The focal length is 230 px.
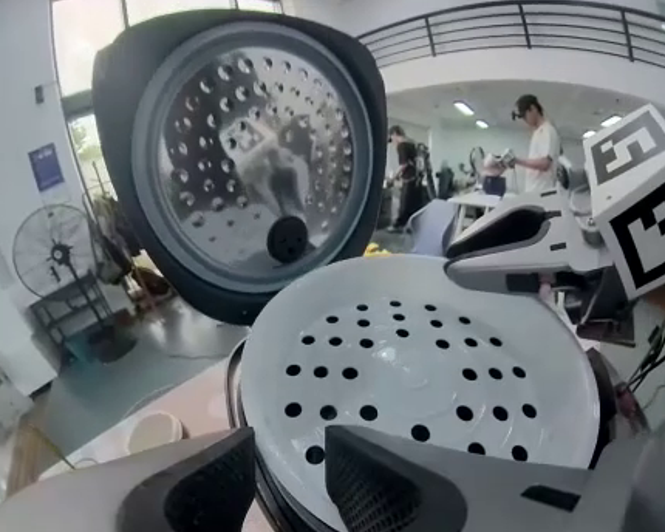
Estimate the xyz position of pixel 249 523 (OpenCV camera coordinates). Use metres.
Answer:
(-0.089, 0.319, 0.172)

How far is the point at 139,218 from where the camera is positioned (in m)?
0.124

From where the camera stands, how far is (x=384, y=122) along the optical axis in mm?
241

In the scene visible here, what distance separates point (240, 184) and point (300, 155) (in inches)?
2.47

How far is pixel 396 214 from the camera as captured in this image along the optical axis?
4.003 m

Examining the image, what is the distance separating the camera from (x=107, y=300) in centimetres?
185.2

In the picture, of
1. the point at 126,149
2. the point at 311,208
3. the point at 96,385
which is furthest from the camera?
the point at 96,385

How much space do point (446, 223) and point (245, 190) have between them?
142.8cm

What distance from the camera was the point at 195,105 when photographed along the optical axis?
0.434 feet

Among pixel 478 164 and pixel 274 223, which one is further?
pixel 478 164

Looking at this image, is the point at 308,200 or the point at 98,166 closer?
the point at 308,200

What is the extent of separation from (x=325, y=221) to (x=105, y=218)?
2.592 metres

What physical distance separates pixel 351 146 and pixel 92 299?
9.625ft

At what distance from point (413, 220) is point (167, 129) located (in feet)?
5.798

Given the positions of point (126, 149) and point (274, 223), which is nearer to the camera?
point (126, 149)

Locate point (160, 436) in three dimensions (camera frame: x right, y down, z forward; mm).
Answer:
(-255, 252, 231)

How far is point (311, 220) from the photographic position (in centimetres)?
23.7

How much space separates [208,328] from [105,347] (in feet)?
3.391

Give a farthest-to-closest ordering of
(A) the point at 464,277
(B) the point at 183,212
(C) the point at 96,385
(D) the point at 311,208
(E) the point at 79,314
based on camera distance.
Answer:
1. (E) the point at 79,314
2. (C) the point at 96,385
3. (D) the point at 311,208
4. (A) the point at 464,277
5. (B) the point at 183,212

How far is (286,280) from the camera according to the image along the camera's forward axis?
8.80 inches

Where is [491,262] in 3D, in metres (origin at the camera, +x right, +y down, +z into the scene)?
(0.118, -0.007, 0.167)

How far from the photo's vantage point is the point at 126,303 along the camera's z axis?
6.574 ft

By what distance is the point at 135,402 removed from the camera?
103.4 cm
